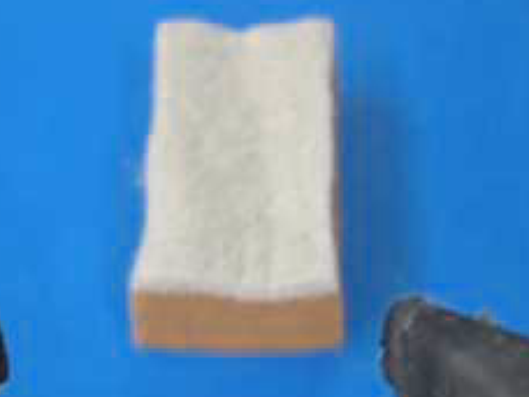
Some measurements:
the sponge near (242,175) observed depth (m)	0.426
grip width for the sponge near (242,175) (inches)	2.1
